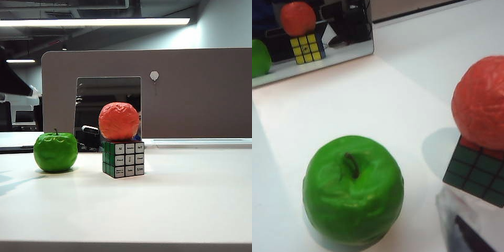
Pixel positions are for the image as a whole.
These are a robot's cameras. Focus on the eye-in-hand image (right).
**Question:** gripper has to go left to reach the red fruit at pixel column 502, row 110? Answer yes or no.
**Answer:** No

**Question:** Is the red fruit at pixel column 502, row 110 still farther away than 230 millimeters along the line the tool tip is pointing? Answer yes or no.
**Answer:** No

**Question:** how much distance between gripper fingers and the apple at pixel column 353, row 190
**Answer:** Approx. 100 millimeters

